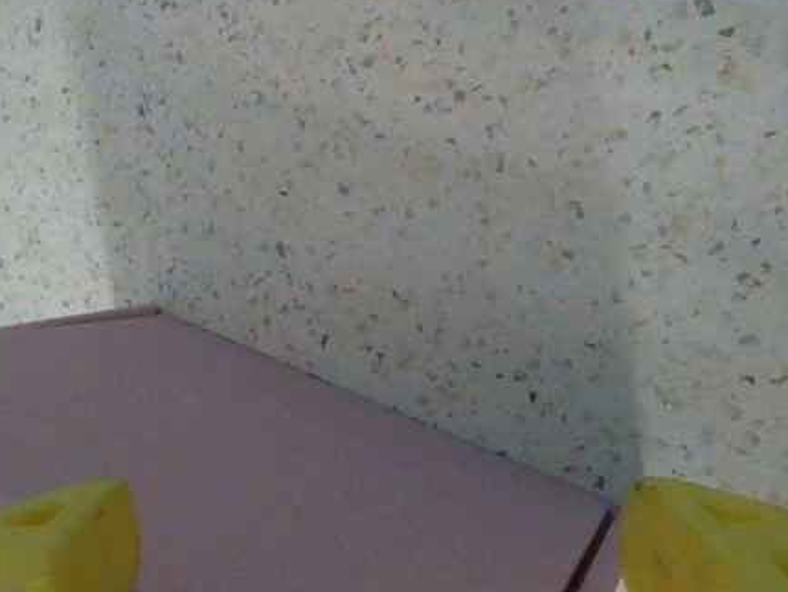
the paper box @ column 234, row 462 lateral offset: 1 inch left
the paper box @ column 234, row 462 distance from lens: 5 inches
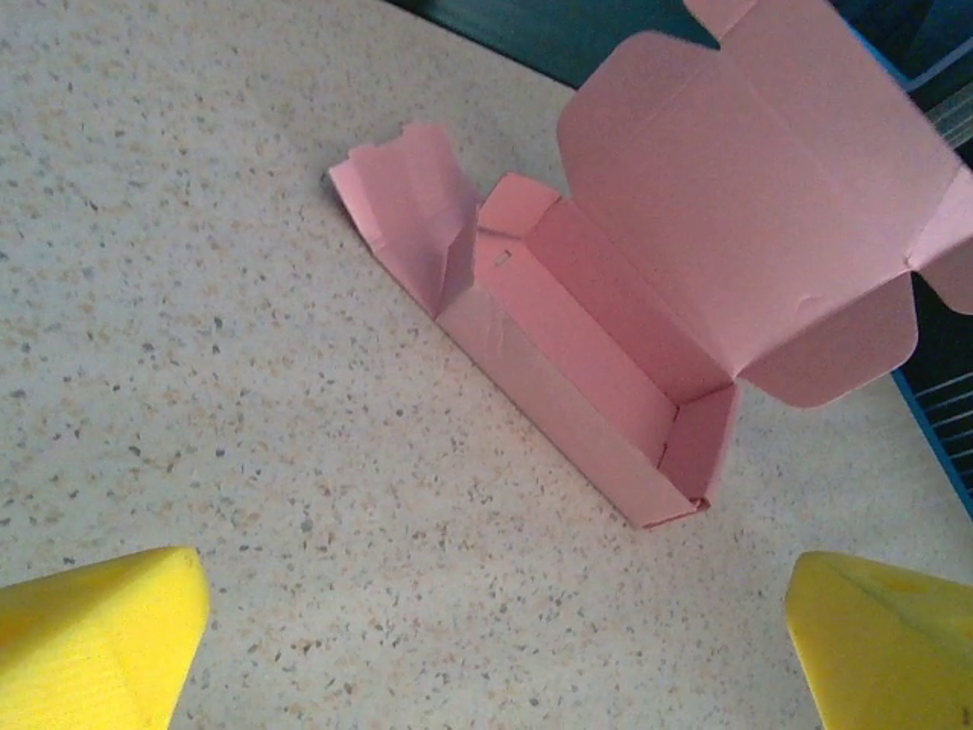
the paper box @ column 593, row 365 lateral offset: 2 inches right
the paper box @ column 593, row 365 distance from lens: 13 inches
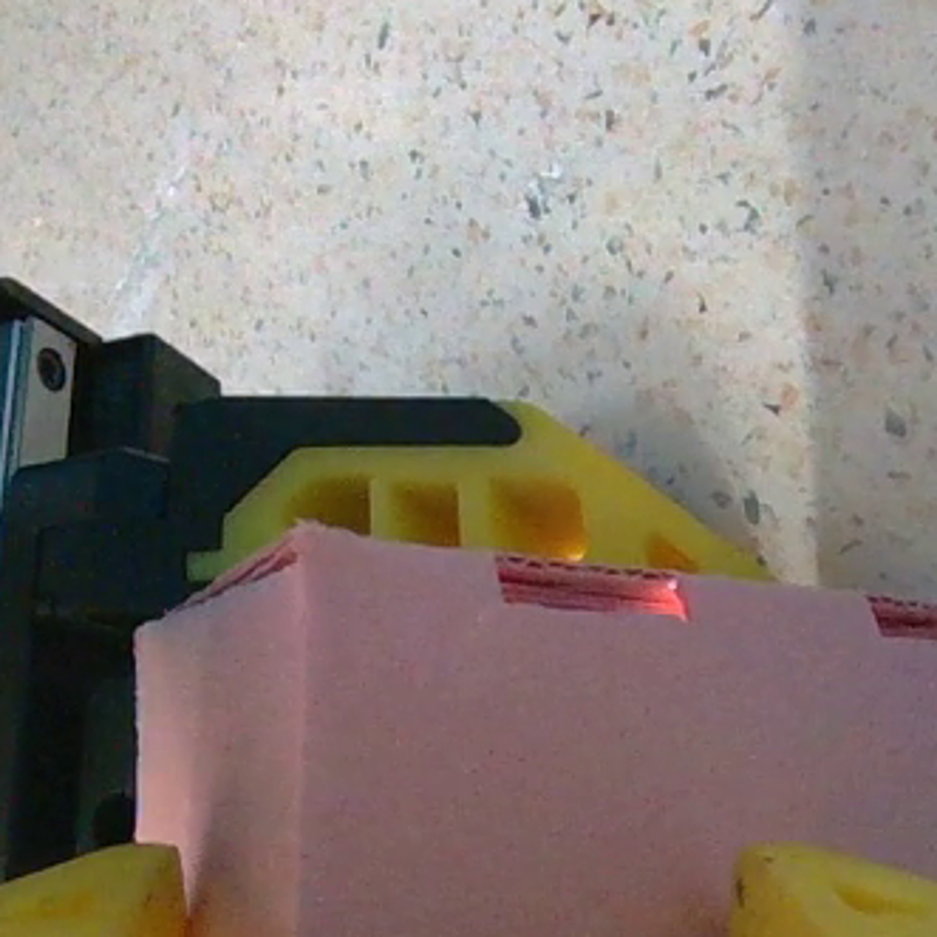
the pink box @ column 610, row 791 distance from lens: 3 inches
